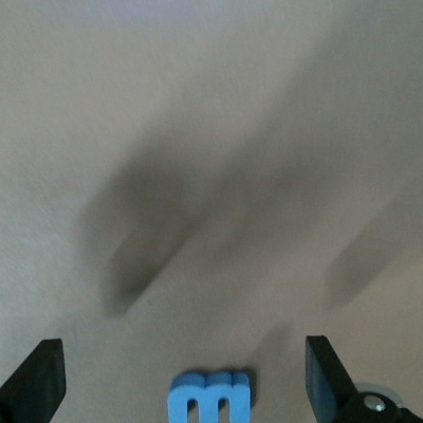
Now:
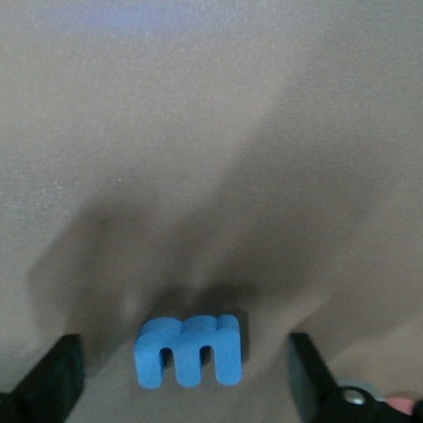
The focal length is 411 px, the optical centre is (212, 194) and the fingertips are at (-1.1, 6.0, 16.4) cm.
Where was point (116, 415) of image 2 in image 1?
out of view
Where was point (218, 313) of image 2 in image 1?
[233, 371]
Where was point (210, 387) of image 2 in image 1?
out of view
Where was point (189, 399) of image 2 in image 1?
out of view
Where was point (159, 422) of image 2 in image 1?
out of view
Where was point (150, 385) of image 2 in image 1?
out of view
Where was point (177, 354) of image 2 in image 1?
[201, 403]
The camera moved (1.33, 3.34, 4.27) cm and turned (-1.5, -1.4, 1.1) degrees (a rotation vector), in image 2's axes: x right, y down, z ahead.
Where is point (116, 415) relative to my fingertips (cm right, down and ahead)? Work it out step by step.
Same point in image 1: out of view, so can't triangulate
Depth by eye: about 15.8 cm
Right of the camera = (x - centre x) * depth / focal length = (116 - 212) * 15.8 / 411 = -3.7 cm
Down from the camera = (y - centre y) * depth / focal length = (415 - 194) * 15.8 / 411 = 8.5 cm
Offset = (right, down, depth) - fingertips = (-3.7, 8.5, 15.8) - (-1.1, 6.0, 16.4) = (-2.6, 2.5, -0.6) cm
Between the fingers? no
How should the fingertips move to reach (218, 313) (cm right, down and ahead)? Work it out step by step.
Same point in image 1: (233, 371)
Lens distortion: small
Corrected for the turn = (233, 371) rotated by (1.5, 1.4, -1.1) degrees = (246, 358)
Disparity in y = 358 - 313 = 45 px
Pixels from centre = 358 - 194 = 164 px
Depth = (focal length * move down - pixels from centre * move ahead) / disparity = (411 * 3.34 - 164 * 4.27) / 45 = (1372.74 - 700.28) / 45 = 672.46 / 45 = 14.9 cm
Right of the camera = (x - centre x) * depth / focal length = (218 - 212) * 14.9 / 411 = 0.2 cm
Down from the camera = (y - centre y) * depth / focal length = (313 - 194) * 14.9 / 411 = 4.3 cm
Offset = (right, down, depth) - fingertips = (0.2, 4.3, 14.9) - (-1.1, 6.0, 16.4) = (1.3, -1.7, -1.5) cm
Between the fingers? maybe
